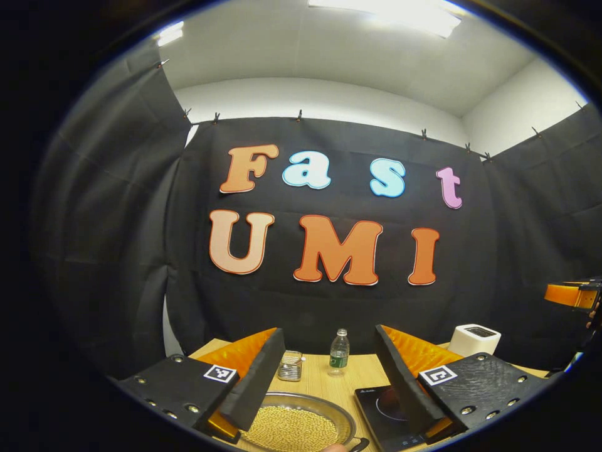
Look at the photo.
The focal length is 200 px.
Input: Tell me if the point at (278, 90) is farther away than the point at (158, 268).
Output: yes
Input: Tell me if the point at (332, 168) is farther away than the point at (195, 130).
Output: no
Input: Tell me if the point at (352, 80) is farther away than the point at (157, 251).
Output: yes
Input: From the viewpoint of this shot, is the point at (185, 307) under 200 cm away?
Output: yes
